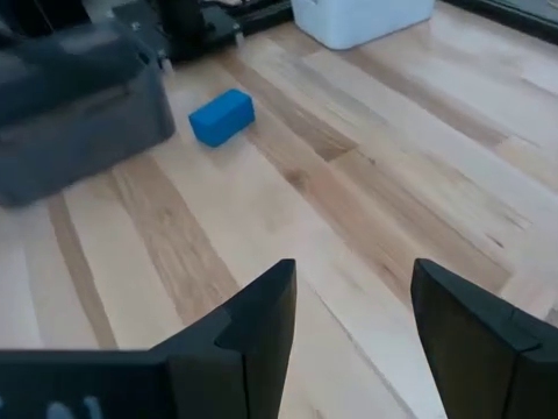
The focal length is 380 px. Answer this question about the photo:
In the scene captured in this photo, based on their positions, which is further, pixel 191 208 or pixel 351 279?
pixel 191 208

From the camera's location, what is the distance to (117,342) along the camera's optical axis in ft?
0.900

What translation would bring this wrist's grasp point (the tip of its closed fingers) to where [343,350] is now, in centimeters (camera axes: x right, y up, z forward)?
(2.0, -7.4, 13.8)

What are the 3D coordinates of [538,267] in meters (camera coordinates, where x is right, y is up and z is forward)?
(0.193, -0.043, 0.260)

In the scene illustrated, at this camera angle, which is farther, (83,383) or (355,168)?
(355,168)

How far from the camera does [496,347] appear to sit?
0.060 meters

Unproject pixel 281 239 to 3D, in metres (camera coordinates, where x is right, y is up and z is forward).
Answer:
(0.003, -0.024, 0.312)

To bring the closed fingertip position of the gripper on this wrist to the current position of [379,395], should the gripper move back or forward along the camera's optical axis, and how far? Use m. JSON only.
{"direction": "forward", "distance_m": 0.117}

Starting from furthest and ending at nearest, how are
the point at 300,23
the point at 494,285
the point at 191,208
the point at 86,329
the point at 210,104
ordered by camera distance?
the point at 300,23 → the point at 210,104 → the point at 191,208 → the point at 86,329 → the point at 494,285

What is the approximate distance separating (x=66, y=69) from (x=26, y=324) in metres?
0.290

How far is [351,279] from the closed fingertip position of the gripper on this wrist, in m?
0.177

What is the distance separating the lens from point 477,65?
17.29 inches

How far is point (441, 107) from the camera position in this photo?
394 mm

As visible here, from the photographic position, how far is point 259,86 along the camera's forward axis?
465mm

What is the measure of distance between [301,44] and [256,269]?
1.173ft

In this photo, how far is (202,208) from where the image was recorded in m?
0.346

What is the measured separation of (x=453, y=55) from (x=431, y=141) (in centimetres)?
17.8

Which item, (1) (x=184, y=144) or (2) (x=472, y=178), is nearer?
(2) (x=472, y=178)

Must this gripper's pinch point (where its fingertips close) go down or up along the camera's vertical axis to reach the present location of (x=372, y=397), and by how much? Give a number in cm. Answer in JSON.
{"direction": "down", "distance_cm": 9.5}

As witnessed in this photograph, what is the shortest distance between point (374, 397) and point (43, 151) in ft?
1.103

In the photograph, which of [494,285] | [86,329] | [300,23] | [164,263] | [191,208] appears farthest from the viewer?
[300,23]

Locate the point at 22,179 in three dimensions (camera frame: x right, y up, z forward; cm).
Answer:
(-22.4, 2.6, 35.8)

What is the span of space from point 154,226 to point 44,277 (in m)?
0.090

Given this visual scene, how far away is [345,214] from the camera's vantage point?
31.9 centimetres

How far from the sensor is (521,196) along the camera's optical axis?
0.998 ft

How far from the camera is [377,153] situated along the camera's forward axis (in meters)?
0.362

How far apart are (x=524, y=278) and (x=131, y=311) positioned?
11.35 inches
